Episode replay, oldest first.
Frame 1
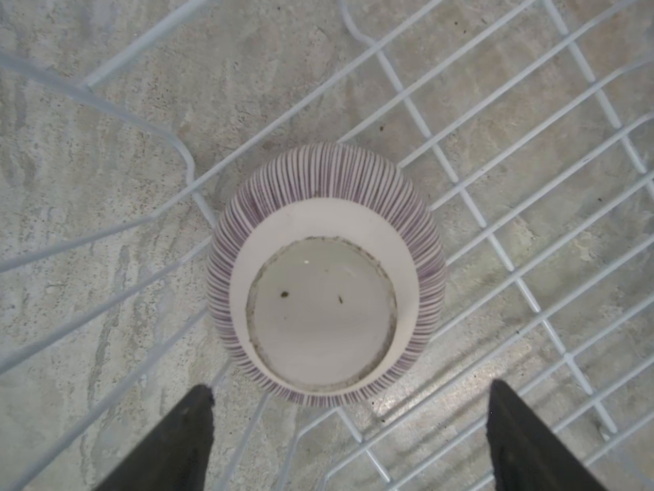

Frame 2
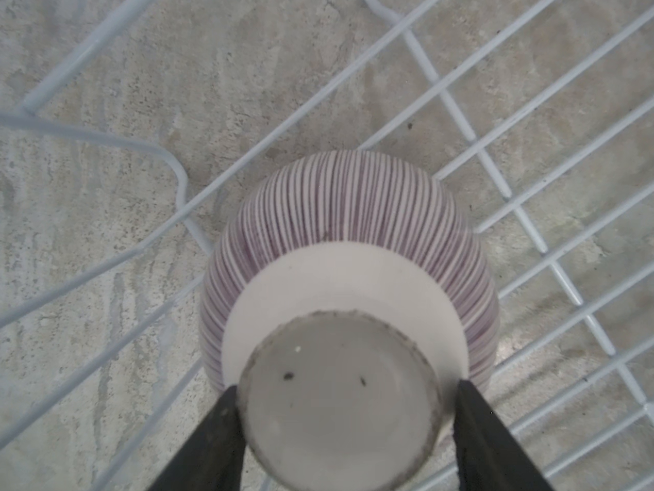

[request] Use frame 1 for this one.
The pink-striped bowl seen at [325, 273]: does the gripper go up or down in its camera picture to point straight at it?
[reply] up
